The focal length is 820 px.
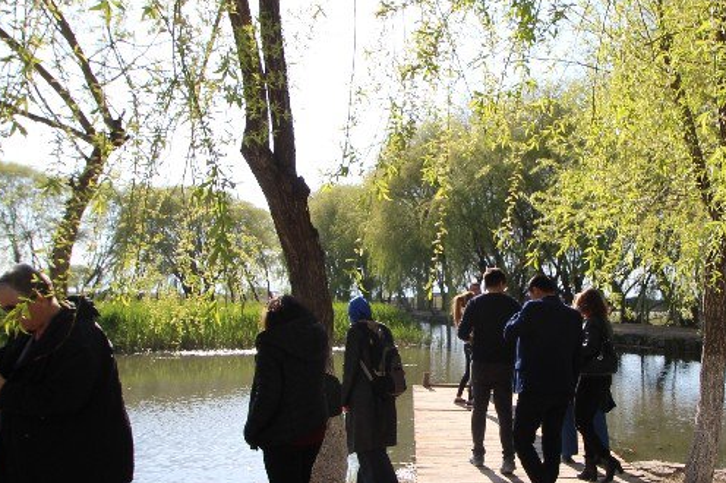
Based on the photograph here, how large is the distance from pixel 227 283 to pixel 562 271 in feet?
82.5

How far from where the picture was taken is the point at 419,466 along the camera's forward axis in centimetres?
763

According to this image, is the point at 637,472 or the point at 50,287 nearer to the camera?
the point at 50,287

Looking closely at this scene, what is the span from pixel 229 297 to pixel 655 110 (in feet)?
9.07

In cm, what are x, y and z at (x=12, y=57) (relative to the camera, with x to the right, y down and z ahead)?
(-119, -63, 306)

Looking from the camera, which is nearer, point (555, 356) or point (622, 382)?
point (555, 356)

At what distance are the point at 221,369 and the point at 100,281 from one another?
17774mm

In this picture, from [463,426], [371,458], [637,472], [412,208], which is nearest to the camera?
[371,458]

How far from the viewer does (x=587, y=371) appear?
6.64m

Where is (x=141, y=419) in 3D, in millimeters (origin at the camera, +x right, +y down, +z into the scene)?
(-3321, 2726, 12978)

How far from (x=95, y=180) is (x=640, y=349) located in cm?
2949

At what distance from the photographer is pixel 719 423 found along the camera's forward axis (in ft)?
17.9

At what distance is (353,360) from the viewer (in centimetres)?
599

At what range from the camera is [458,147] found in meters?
5.43

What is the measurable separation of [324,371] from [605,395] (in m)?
3.33

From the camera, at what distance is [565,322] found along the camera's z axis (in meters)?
5.70

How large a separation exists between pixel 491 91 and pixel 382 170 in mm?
847

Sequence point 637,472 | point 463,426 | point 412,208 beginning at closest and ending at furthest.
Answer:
1. point 637,472
2. point 463,426
3. point 412,208

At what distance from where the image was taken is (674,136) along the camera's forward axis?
184 inches

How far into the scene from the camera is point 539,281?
609 centimetres

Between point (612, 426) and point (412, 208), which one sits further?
point (412, 208)

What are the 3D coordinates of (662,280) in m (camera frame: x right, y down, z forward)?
(2.33, 0.30, 6.13)

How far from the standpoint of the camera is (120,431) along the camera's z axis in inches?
151
